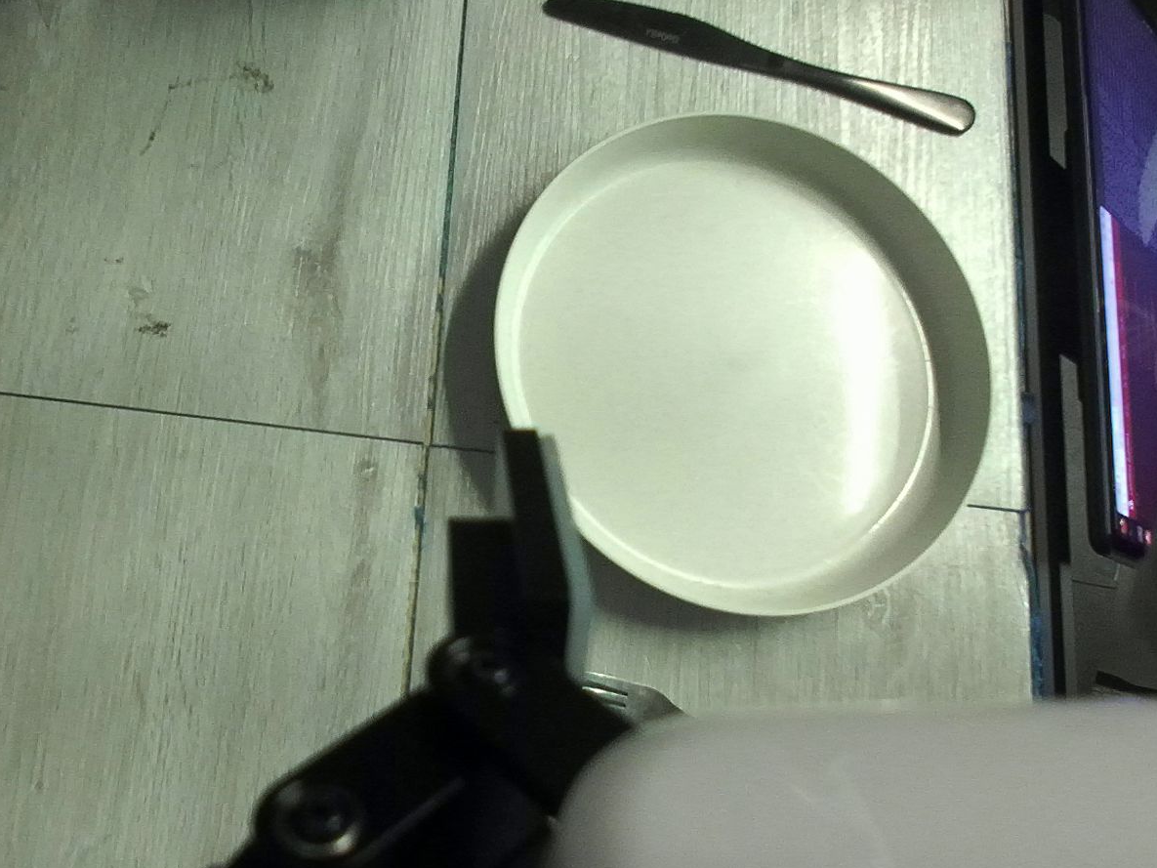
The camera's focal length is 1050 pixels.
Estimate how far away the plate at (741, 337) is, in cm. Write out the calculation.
Physical span ~ 25.2 cm
Edge pixels: (606, 140), (887, 582)
Apparent span = sqrt((887 - 606)**2 + (582 - 140)**2) = 524 px
Depth = focal length * physical span / apparent span = 1050 * 25.2 / 524 = 50.5 cm
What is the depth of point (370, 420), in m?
0.50
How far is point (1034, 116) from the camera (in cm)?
58.4
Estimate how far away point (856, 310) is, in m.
0.54
